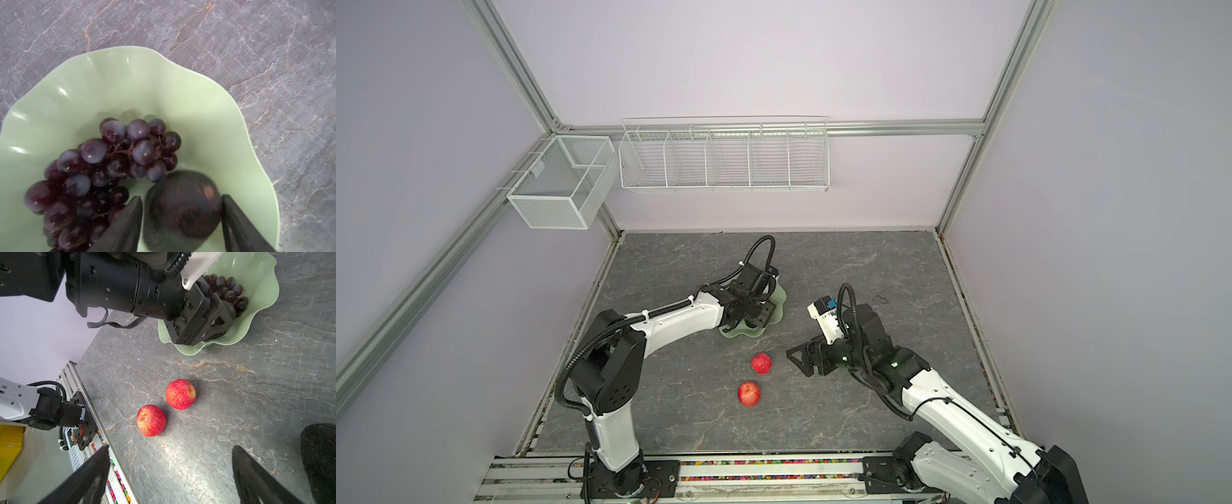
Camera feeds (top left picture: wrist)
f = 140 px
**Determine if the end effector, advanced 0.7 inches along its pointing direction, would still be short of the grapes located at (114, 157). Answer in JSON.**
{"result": true}

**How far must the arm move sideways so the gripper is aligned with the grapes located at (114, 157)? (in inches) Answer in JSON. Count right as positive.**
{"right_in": -2.0}

